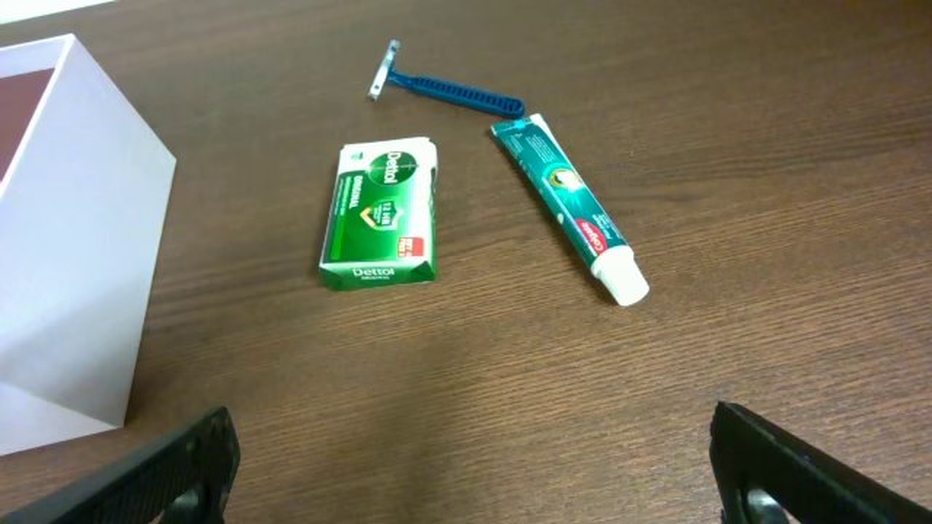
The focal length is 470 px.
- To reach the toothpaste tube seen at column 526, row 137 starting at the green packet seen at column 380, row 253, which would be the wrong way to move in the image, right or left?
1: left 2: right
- 1
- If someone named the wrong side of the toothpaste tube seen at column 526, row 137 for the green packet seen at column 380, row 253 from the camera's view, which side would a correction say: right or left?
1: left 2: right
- 1
